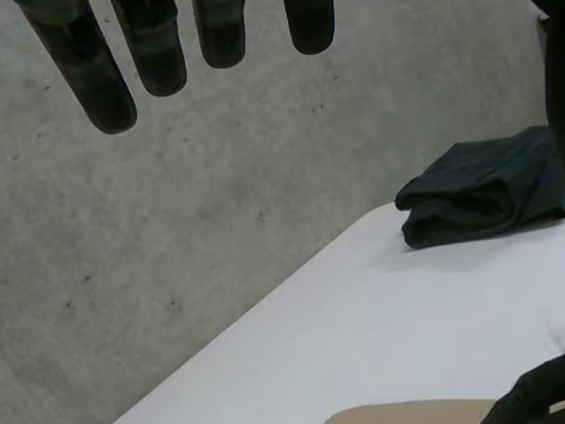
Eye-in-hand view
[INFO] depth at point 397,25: 115.2 cm
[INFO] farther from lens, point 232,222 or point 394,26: point 394,26
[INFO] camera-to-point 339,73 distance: 102.2 cm
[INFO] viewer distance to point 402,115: 112.2 cm
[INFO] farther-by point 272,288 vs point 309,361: 30.4 cm
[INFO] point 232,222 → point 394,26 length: 60.1 cm
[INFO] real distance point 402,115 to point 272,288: 49.7 cm
